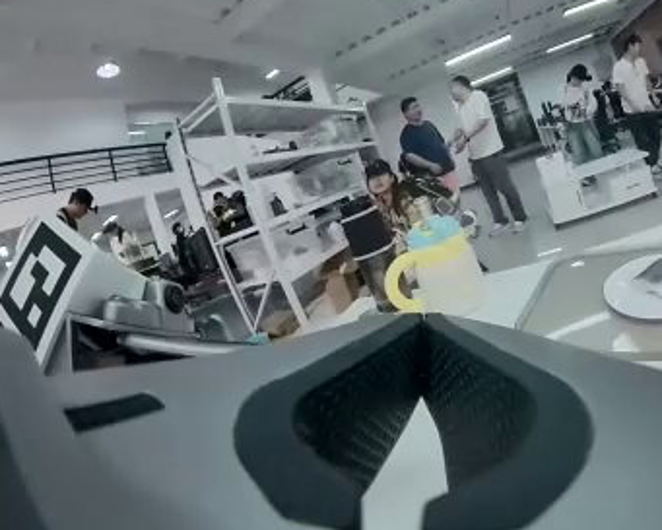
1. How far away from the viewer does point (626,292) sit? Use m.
The camera sees point (626,292) at a depth of 0.29 m.
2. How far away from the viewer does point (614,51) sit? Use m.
The camera sees point (614,51) at a depth of 2.42 m.
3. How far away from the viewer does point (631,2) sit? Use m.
The camera sees point (631,2) at a depth of 1.77 m.
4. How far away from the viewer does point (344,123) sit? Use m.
The camera sees point (344,123) at a depth of 2.76 m.
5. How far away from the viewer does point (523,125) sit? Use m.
The camera sees point (523,125) at a depth of 3.51 m.
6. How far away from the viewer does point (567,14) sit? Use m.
The camera sees point (567,14) at a depth of 2.41 m.
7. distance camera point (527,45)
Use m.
The camera is separated from point (527,45) by 3.12 m.
